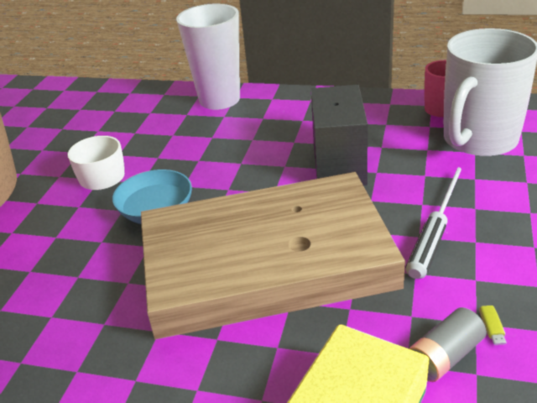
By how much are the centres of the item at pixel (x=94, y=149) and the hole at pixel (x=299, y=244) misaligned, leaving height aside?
247 millimeters.
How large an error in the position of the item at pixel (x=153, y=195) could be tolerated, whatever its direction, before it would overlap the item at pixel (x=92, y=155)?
23 millimeters.
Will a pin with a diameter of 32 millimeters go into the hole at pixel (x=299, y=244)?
No.
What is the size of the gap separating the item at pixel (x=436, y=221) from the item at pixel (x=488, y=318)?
46 millimeters.
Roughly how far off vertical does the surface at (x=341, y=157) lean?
0°.
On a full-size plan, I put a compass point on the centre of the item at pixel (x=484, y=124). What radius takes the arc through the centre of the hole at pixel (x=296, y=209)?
231 millimeters.
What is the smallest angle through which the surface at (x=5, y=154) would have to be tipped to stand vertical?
4°.
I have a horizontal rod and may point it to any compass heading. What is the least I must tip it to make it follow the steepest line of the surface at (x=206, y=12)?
84°.
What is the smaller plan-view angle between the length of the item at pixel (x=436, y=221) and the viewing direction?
29°.
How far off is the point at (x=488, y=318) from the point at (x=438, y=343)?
60 millimeters.
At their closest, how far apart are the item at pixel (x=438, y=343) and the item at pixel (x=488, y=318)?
8 millimeters.
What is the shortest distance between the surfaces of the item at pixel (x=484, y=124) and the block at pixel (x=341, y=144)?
73 millimeters.
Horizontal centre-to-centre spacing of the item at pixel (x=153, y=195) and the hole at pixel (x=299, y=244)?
164 millimeters.
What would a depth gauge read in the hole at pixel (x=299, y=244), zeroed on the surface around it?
7 millimeters.
